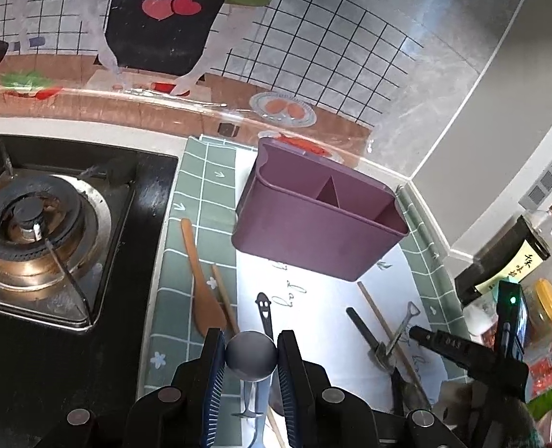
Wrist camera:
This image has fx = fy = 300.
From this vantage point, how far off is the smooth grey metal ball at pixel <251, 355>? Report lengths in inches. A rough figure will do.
4in

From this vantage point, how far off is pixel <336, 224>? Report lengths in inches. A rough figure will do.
12in

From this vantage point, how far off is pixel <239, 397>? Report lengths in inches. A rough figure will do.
9in

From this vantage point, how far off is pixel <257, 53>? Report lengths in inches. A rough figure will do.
16in

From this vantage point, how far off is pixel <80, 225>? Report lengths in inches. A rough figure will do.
10in

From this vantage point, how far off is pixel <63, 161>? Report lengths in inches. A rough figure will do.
13in

